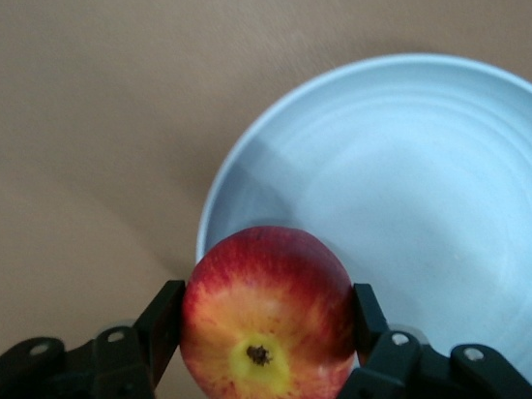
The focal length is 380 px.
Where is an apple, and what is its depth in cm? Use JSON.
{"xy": [268, 309], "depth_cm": 11.8}
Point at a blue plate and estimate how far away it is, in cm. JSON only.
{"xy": [445, 176], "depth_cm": 18.4}
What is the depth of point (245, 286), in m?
0.12
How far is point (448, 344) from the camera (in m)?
0.19
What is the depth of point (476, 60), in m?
0.18
